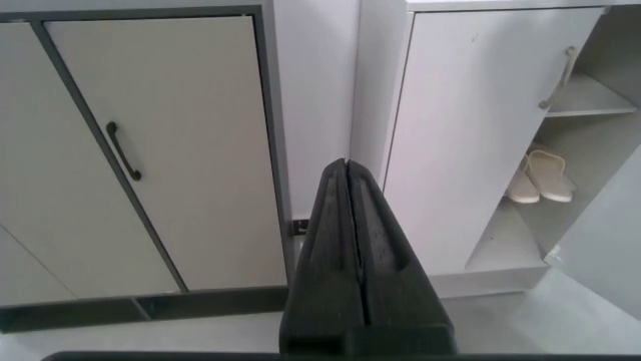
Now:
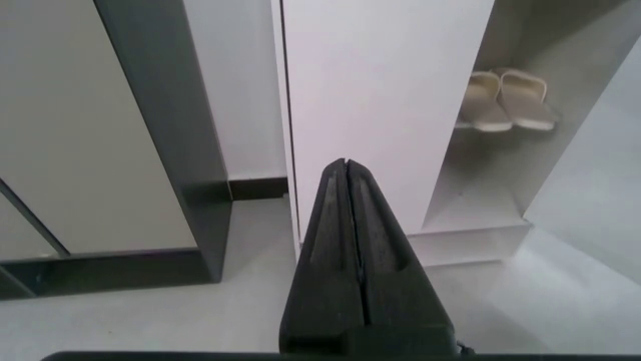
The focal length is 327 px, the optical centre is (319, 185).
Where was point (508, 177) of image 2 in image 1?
[530, 225]
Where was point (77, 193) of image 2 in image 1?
[211, 250]
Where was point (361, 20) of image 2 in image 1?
[444, 145]
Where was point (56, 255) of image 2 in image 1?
[179, 291]
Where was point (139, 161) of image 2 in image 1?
[264, 230]
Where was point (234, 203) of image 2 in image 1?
[294, 237]
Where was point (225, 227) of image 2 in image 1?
[294, 260]
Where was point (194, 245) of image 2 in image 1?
[285, 283]
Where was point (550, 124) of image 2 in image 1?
[569, 197]
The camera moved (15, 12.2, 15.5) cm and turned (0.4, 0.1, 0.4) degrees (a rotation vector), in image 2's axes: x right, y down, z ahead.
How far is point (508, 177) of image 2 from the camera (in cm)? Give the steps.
Same point in image 1: (530, 225)
Lens distortion: small
Without the rotation = (530, 225) rotated by (-0.4, -0.1, -0.4) degrees = (530, 226)
Parallax in y = 226 - 177 = 49 px
Pixels from centre = 226 - 185 = 41 px
Depth = (focal length * move down - pixels from centre * move ahead) / parallax = (327 * 12.2 - 41 * 15.5) / 49 = (3989.4 - 635.5) / 49 = 3353.9 / 49 = 68.4 cm
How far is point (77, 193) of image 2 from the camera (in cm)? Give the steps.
Same point in image 1: (211, 250)
Lens distortion: small
Without the rotation = (211, 250) rotated by (-0.4, -0.1, -0.4) degrees = (211, 253)
Parallax in x = 211 - 77 = 134 px
Pixels from centre = 211 - 319 = -108 px
Depth = (focal length * move right - pixels from centre * move ahead) / parallax = (327 * 15 - (-108) * 15.5) / 134 = (4905 - (-1674)) / 134 = 6579 / 134 = 49.1 cm
